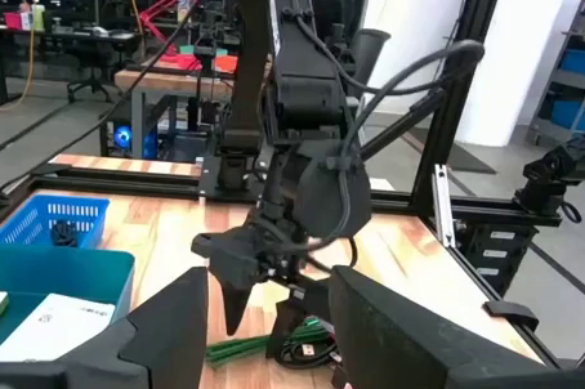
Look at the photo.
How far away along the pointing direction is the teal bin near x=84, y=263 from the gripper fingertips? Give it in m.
0.342 m.
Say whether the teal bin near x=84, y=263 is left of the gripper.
Yes.
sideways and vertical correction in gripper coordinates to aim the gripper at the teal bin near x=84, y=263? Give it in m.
Left: 0.188 m, then down: 0.167 m.
